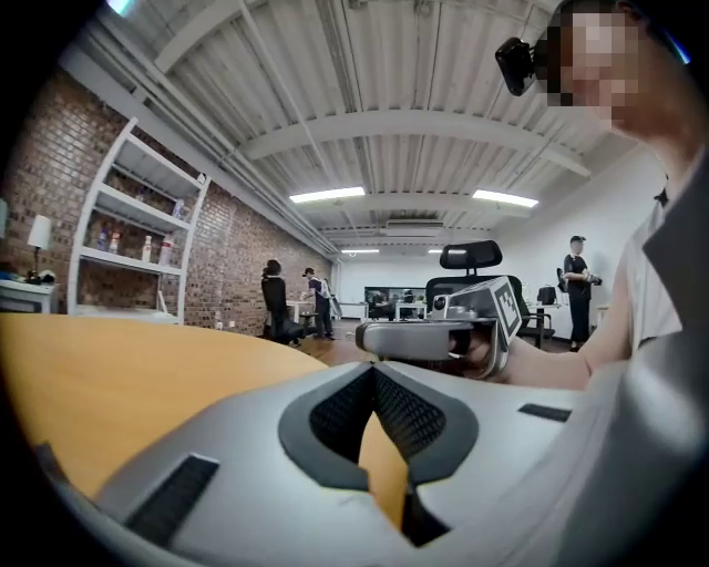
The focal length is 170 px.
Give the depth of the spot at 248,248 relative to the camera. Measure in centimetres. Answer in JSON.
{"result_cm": 243.0}
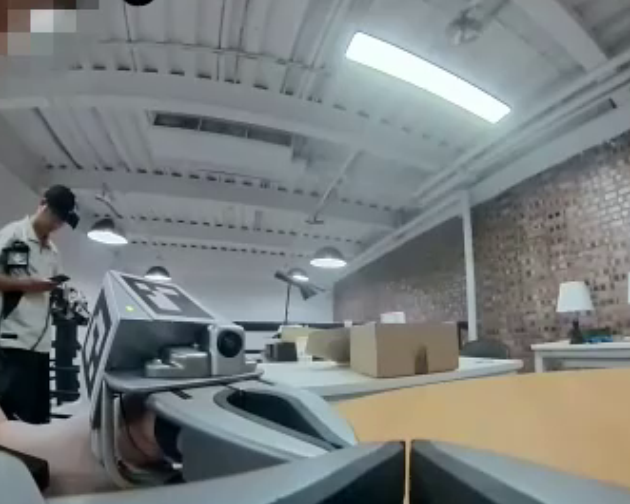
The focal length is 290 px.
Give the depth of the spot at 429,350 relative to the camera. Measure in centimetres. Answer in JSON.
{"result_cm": 62.9}
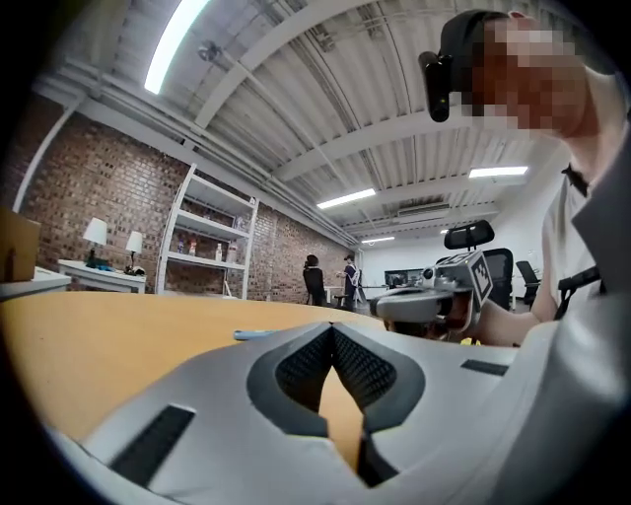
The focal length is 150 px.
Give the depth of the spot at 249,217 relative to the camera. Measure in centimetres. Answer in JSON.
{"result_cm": 243.9}
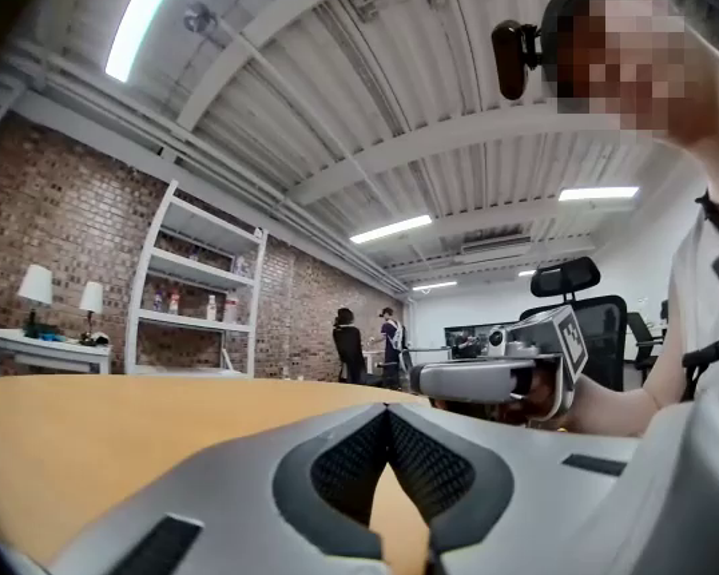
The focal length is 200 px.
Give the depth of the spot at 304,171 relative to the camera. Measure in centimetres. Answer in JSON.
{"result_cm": 236.5}
